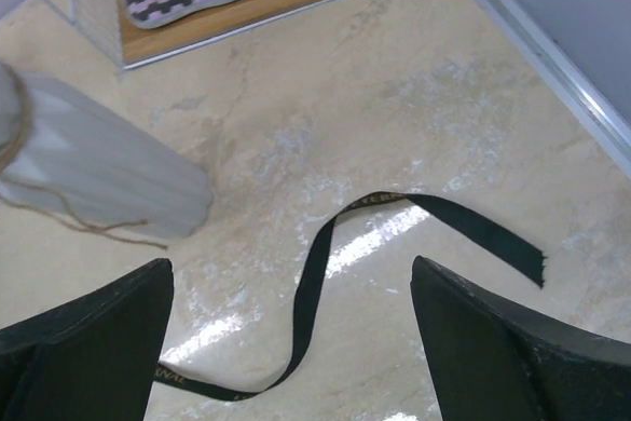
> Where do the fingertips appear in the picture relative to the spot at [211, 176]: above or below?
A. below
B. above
A.
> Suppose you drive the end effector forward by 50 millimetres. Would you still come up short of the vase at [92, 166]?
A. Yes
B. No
A.
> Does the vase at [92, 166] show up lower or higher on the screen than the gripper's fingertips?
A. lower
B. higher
B.
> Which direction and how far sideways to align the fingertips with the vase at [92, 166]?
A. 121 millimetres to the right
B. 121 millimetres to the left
B.
